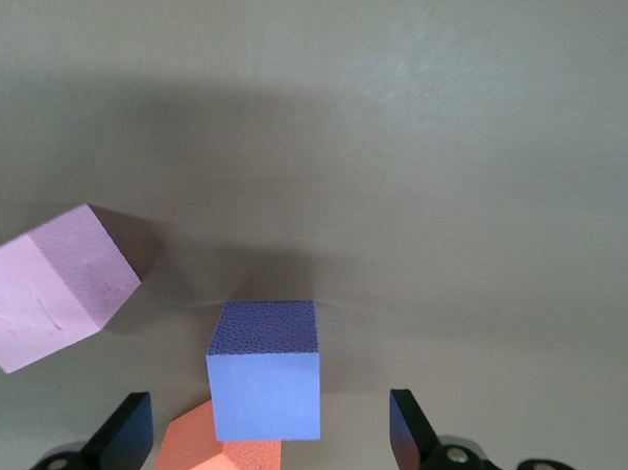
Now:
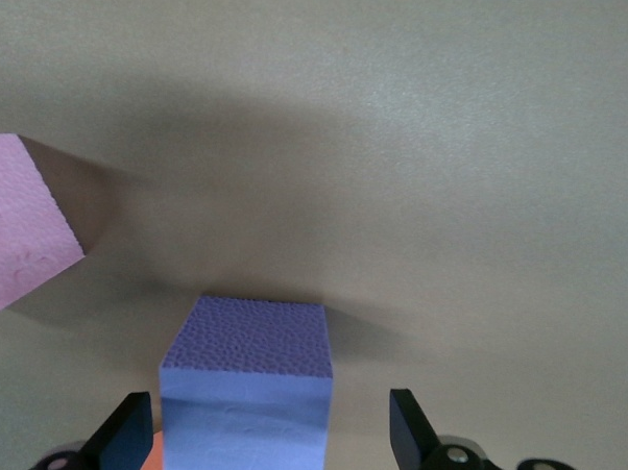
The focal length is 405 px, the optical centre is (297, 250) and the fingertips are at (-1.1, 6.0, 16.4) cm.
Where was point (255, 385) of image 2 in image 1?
[269, 362]
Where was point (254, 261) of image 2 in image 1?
[261, 274]
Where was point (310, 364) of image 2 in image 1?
[304, 344]
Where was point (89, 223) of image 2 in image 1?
[141, 260]
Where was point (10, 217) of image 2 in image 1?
[95, 265]
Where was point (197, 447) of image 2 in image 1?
[235, 405]
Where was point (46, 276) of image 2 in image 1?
[121, 301]
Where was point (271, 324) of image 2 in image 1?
[277, 319]
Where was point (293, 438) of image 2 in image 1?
[298, 394]
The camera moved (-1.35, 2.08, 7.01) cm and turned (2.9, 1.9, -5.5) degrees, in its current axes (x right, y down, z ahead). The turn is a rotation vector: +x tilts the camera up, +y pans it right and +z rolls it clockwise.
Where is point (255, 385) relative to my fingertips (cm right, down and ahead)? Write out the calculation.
In image 1: (269, 362)
Lens distortion: small
Corrected for the turn = (269, 362) rotated by (-2.9, -1.9, 5.5) degrees = (243, 381)
Shift in x = 243 - 255 = -12 px
Pixels from centre = 243 - 297 = -54 px
Depth = (focal length * move right - pixels from centre * move ahead) / shift = (405 * (-1.35) - (-54) * 7.01) / (-12) = (-546.75 - (-378.54)) / (-12) = -168.21 / (-12) = 14.0 cm
Right of the camera = (x - centre x) * depth / focal length = (255 - 297) * 14.0 / 405 = -1.5 cm
Down from the camera = (y - centre y) * depth / focal length = (385 - 250) * 14.0 / 405 = 4.7 cm
From the fingertips = (right, down, depth) - fingertips = (-1.5, 4.7, 14.0) - (-1.1, 6.0, 16.4) = (-0.4, -1.3, -2.4) cm
Between the fingers? maybe
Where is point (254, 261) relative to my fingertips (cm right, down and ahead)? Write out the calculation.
In image 1: (261, 274)
Lens distortion: small
Corrected for the turn = (261, 274) rotated by (-2.9, -1.9, 5.5) degrees = (244, 291)
Shift in y = 291 - 261 = 30 px
Pixels from centre = 291 - 250 = 41 px
Depth = (focal length * move down - pixels from centre * move ahead) / shift = (405 * 2.08 - 41 * 7.01) / 30 = (842.4 - 287.41) / 30 = 554.99 / 30 = 18.5 cm
Right of the camera = (x - centre x) * depth / focal length = (254 - 297) * 18.5 / 405 = -2.0 cm
Down from the camera = (y - centre y) * depth / focal length = (261 - 250) * 18.5 / 405 = 0.5 cm
From the fingertips = (right, down, depth) - fingertips = (-2.0, 0.5, 18.5) - (-1.1, 6.0, 16.4) = (-0.9, -5.5, 2.1) cm
Between the fingers? no
